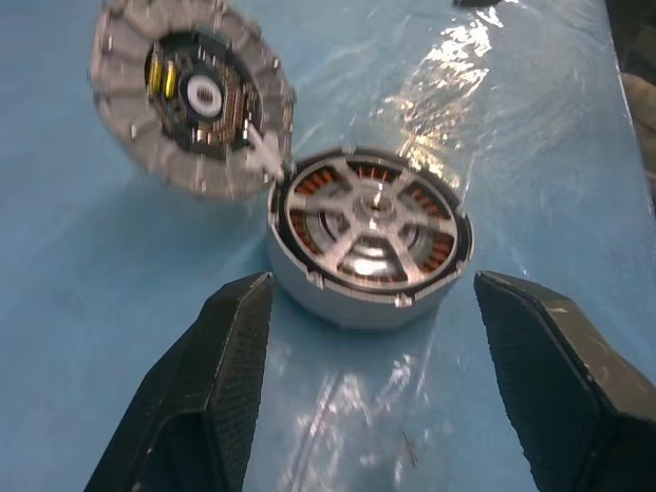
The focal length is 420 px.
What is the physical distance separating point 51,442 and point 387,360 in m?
0.13

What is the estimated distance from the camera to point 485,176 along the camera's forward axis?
0.877ft

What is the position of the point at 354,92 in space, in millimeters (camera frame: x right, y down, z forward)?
(20, -114, 308)

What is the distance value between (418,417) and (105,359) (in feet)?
0.41

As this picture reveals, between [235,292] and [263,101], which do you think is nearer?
[235,292]

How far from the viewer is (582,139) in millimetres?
317

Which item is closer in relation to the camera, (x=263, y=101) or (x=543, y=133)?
(x=263, y=101)

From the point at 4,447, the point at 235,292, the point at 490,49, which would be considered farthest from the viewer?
the point at 490,49

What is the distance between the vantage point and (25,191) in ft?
0.68

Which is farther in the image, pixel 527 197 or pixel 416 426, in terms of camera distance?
pixel 527 197

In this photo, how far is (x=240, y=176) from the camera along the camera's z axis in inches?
7.00

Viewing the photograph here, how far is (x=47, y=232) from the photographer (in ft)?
0.63

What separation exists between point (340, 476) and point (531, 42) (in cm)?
44.9

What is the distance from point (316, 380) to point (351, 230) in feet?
0.21

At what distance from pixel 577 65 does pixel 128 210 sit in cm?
42.6

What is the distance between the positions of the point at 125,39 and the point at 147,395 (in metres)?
0.14

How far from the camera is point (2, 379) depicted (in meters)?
0.15

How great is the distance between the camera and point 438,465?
153 millimetres

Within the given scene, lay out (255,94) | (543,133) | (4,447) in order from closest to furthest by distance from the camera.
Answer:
(4,447)
(255,94)
(543,133)

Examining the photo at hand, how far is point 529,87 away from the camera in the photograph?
356mm

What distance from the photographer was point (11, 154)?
22.0cm

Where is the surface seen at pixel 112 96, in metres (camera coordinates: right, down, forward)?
(-0.075, -0.052, 0.144)

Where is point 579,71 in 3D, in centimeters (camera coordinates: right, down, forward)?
(24.1, -16.8, 39.4)
